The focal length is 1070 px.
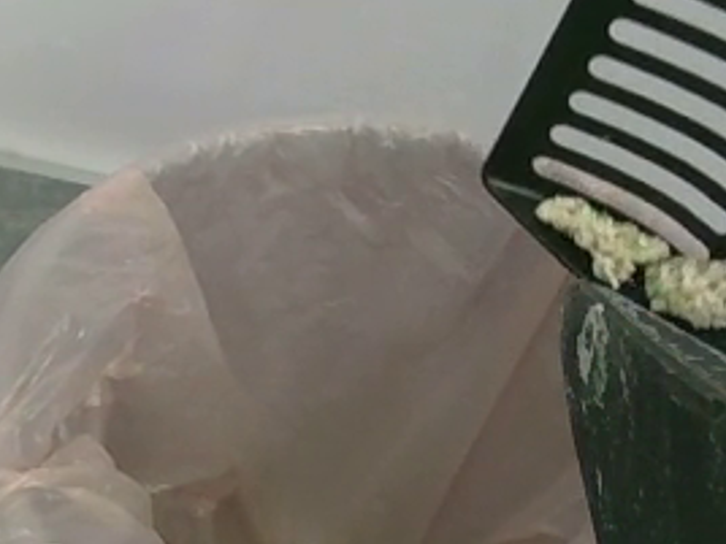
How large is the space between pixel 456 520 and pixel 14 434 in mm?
267

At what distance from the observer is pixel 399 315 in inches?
16.56

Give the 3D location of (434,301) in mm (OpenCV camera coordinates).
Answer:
(27, 11, 415)

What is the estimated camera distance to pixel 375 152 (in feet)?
1.242

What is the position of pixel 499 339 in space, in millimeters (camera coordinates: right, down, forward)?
(51, 25, 416)

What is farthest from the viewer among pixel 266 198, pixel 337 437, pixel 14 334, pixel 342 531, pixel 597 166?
pixel 342 531

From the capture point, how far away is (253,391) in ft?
1.427

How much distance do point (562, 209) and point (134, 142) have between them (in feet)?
1.673

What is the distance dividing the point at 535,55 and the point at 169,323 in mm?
435

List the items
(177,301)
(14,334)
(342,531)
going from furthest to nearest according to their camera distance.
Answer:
(342,531) → (177,301) → (14,334)

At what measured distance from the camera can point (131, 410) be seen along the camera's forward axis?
31.0 cm

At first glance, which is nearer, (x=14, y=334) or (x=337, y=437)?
(x=14, y=334)

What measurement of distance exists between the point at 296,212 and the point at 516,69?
34.1 cm

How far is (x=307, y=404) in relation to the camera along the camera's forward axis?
0.448 m

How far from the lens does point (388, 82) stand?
2.294ft

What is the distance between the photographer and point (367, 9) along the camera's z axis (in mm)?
666

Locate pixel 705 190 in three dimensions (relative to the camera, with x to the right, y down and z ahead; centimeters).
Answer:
(8.5, -2.1, 27.4)

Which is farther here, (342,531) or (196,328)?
(342,531)

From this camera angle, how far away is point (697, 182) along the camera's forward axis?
0.274 meters

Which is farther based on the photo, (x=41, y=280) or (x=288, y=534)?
(x=288, y=534)

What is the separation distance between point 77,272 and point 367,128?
12.9 centimetres

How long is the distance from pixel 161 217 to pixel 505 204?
4.10 inches

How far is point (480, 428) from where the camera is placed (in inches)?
17.39
